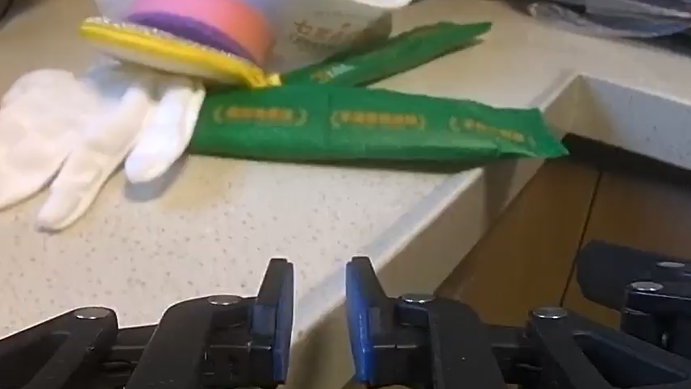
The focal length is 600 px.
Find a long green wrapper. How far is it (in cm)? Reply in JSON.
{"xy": [392, 56], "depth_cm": 41.4}
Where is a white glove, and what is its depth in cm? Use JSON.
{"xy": [62, 143], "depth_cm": 26.1}
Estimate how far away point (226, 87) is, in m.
0.314
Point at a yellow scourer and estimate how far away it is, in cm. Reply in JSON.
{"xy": [167, 52], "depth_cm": 28.4}
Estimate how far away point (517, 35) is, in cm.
54.2
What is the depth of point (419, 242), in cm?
24.0
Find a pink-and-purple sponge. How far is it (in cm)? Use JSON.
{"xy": [196, 12], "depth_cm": 34.6}
